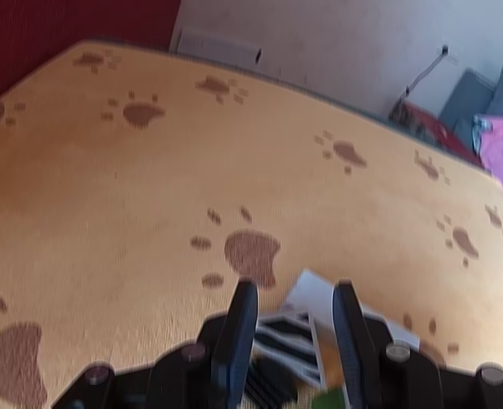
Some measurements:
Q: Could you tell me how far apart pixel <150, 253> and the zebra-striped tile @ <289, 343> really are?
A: ~95 millimetres.
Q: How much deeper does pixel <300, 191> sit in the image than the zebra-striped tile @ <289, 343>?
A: ~133 millimetres.
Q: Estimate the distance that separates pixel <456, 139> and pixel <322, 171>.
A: ~1451 millimetres.
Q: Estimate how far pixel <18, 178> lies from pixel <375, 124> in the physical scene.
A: ~439 millimetres.
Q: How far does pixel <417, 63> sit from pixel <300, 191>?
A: ~1584 millimetres.
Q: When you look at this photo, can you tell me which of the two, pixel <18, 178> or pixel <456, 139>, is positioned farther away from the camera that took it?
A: Pixel <456, 139>.
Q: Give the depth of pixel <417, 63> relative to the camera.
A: ~1411 millimetres.
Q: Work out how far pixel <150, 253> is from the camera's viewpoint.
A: ~180 millimetres.
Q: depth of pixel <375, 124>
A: ~439 millimetres.
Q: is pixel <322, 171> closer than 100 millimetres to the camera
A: No.
